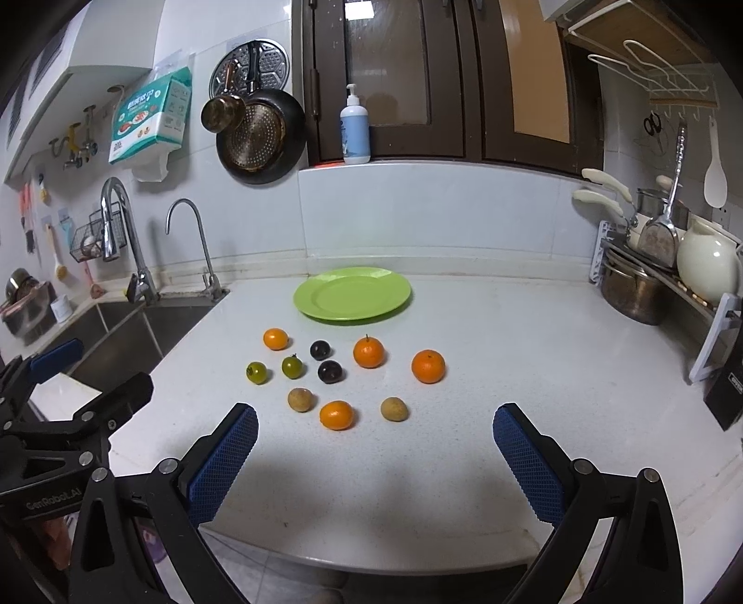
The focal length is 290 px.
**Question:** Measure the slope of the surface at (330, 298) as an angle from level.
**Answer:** 3°.

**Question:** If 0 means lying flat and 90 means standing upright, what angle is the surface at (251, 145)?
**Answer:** 87°.

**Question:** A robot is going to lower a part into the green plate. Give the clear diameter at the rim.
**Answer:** 19 centimeters.

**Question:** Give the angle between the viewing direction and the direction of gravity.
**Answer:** 63°.

